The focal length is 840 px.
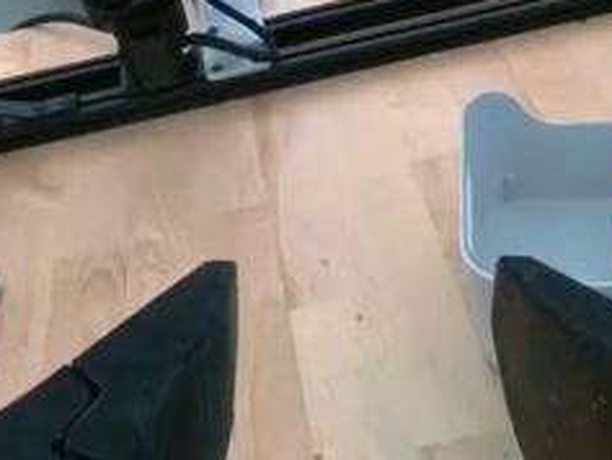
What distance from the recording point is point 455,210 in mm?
506

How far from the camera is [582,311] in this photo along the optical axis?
88 mm

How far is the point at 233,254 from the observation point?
508mm

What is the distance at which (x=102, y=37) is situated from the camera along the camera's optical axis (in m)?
0.695

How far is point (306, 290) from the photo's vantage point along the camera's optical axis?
0.479m

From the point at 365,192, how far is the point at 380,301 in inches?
3.45

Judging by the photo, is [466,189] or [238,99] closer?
[466,189]

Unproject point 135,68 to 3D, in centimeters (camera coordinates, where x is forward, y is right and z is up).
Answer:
(60.4, -12.6, 11.9)

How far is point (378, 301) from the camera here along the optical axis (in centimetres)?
46.6

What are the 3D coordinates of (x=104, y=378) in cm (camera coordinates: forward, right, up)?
(7.2, -1.7, -1.2)

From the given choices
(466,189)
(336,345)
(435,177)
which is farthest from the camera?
(435,177)

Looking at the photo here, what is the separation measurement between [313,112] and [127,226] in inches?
6.11

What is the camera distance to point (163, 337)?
80 millimetres

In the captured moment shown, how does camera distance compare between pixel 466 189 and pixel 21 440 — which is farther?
pixel 466 189

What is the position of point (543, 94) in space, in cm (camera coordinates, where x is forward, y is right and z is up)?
(56.5, 16.1, 9.3)

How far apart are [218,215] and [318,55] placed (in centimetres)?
16.0

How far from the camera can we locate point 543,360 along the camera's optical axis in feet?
0.294

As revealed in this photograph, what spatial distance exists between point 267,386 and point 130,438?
0.382 m

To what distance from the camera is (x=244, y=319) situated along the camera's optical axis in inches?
18.60

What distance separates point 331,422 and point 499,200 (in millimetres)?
169

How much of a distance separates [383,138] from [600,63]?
0.165m

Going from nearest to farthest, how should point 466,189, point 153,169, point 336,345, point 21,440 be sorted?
point 21,440 < point 466,189 < point 336,345 < point 153,169

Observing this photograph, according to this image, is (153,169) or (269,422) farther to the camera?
(153,169)
